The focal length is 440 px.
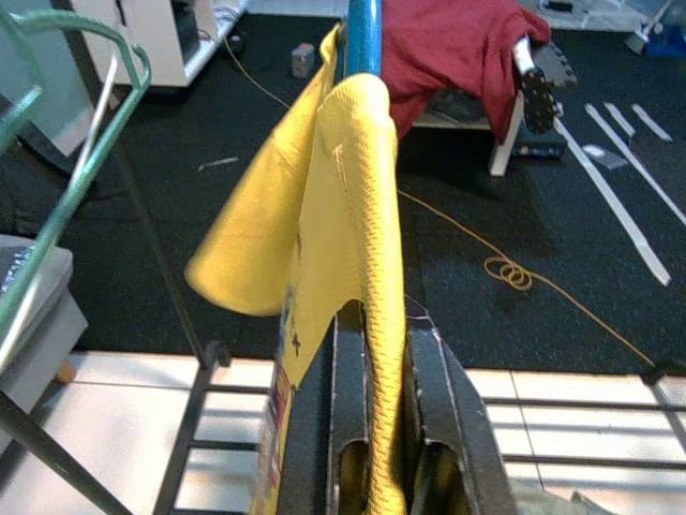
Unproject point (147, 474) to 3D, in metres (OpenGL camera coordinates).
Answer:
(-0.385, -0.425, -0.832)

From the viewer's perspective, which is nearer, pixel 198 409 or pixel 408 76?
pixel 198 409

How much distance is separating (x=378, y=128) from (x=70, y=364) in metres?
1.093

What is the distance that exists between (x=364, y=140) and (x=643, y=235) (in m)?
1.531

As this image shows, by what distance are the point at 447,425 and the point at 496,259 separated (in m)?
1.241

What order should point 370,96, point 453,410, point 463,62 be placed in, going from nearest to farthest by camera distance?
point 453,410
point 370,96
point 463,62

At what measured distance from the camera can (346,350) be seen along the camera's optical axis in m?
0.076

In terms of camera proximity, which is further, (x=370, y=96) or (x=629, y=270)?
(x=629, y=270)

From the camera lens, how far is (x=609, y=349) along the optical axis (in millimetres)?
1036

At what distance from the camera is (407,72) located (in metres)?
1.143

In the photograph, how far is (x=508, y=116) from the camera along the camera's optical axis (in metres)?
1.172

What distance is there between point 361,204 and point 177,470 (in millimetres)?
792

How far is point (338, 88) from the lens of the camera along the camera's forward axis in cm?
11.2

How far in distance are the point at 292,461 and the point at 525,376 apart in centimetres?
104.0

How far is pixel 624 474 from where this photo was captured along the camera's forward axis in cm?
85.7

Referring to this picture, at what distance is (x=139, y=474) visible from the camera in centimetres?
83.1

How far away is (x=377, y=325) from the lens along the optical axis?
79mm

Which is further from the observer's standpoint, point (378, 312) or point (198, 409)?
point (198, 409)

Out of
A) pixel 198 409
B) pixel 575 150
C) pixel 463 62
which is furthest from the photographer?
pixel 575 150

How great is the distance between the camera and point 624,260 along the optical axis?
1.251 meters

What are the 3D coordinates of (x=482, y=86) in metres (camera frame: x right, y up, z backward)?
(0.354, 0.439, -1.138)

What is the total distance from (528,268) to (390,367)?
124.3 cm

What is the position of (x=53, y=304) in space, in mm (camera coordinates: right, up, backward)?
(-509, -87, -748)
